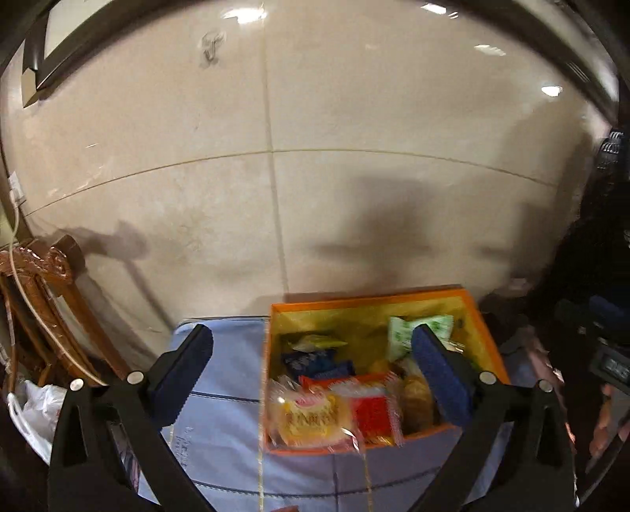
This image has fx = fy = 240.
Can the camera see the table right now? (yes/no)

yes

What's the straight distance from point (284, 78) over to the beige tiled wall located at (354, 118) in centimeters? Round it. Spell it out.

nine centimetres

What's the depth to the orange box located at (488, 335) in centimeters? Round it. Spell it out.

twenty-eight centimetres

